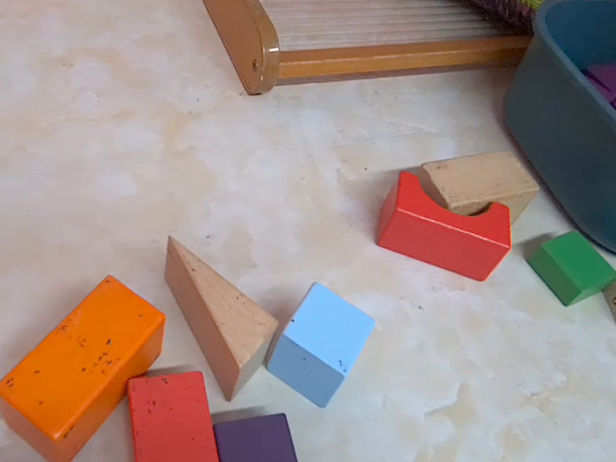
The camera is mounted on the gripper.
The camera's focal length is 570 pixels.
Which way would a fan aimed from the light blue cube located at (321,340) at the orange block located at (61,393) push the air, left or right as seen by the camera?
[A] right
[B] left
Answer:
B
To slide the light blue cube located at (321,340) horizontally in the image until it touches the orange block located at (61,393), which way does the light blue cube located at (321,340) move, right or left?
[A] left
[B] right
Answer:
A
